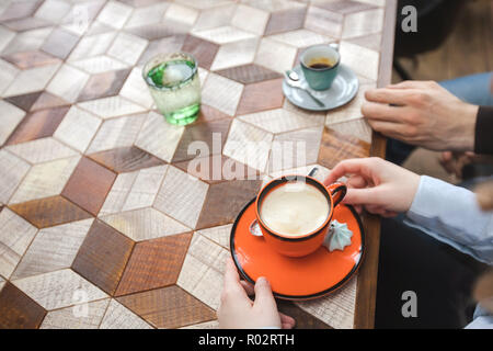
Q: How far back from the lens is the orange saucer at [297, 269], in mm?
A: About 645 mm
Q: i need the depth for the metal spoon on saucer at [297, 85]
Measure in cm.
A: About 82.0 cm
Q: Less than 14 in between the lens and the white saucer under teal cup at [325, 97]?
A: No
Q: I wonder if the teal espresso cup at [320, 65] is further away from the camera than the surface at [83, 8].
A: No
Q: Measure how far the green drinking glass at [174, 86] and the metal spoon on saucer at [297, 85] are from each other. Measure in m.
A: About 0.185 m
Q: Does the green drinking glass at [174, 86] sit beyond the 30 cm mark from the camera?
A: Yes
